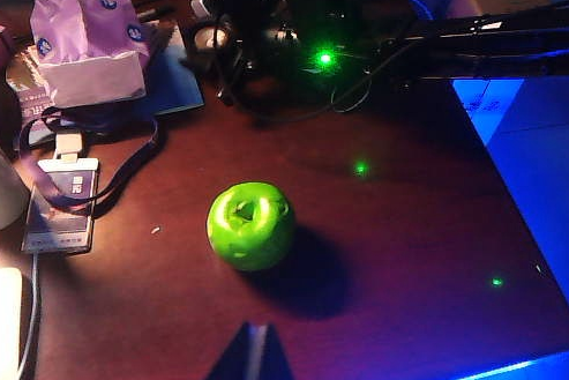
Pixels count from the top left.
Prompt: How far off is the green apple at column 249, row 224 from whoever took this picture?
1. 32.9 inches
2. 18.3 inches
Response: 2.

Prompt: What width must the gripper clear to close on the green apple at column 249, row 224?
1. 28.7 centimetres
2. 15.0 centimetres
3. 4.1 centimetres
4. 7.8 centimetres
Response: 4.

